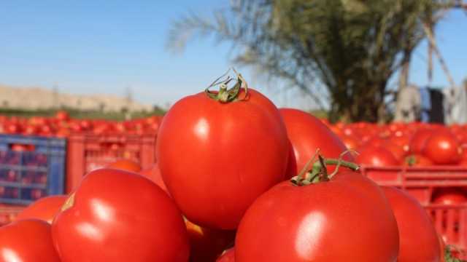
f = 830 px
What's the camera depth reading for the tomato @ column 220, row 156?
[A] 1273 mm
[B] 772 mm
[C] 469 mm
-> C
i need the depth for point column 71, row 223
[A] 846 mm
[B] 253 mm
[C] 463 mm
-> C
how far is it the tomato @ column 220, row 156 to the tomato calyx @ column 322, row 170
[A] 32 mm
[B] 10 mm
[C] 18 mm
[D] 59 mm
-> D
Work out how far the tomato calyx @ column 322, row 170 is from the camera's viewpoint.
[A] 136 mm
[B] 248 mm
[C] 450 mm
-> C
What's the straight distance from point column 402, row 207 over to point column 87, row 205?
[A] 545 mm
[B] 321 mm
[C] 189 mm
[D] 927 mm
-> C
